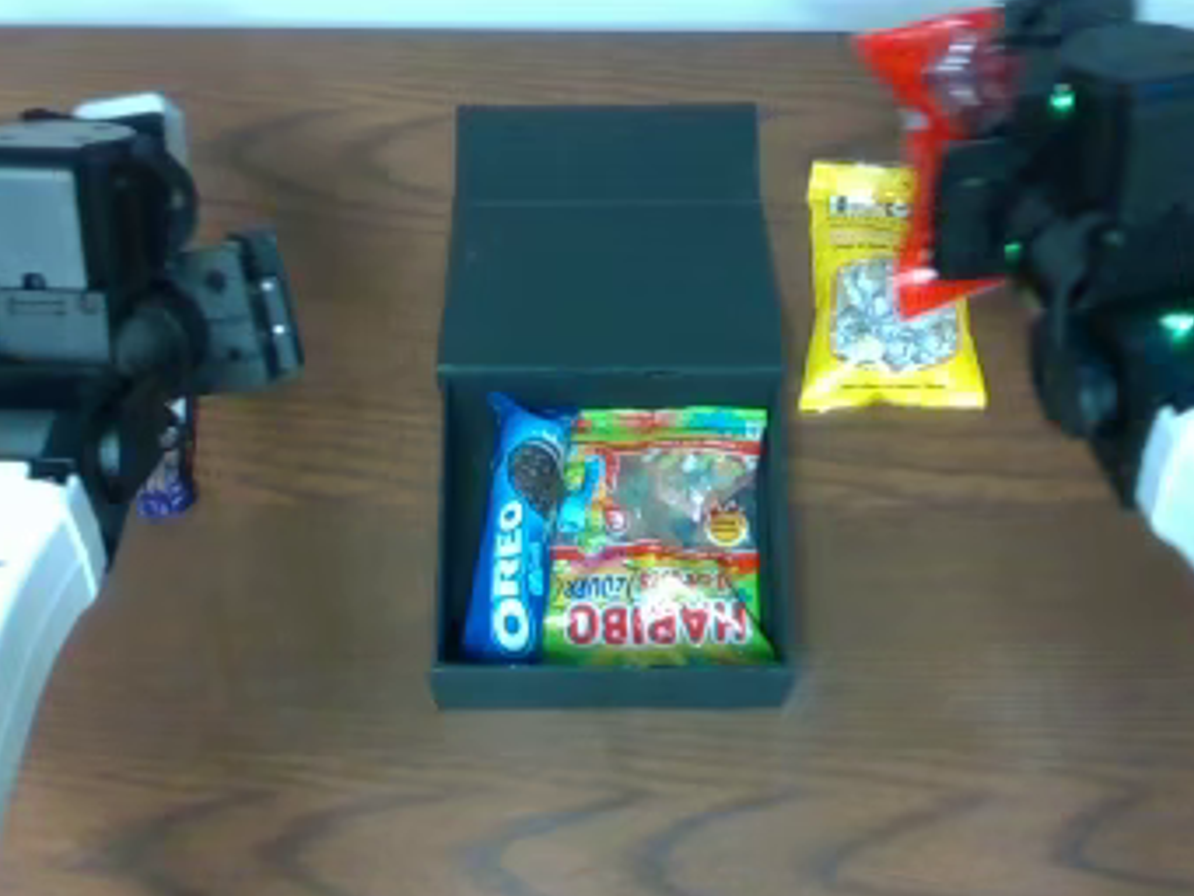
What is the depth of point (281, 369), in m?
0.75
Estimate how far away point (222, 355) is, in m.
0.72
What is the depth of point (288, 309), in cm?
73.5
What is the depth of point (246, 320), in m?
0.71
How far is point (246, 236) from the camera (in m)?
0.73
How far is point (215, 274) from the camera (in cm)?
70.7
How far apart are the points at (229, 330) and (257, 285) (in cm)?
2.7
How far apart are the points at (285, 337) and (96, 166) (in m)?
0.16
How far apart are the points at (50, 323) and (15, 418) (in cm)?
5.9
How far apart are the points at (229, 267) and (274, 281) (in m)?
0.03
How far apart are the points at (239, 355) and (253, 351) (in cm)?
0.7
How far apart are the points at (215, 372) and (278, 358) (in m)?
0.03
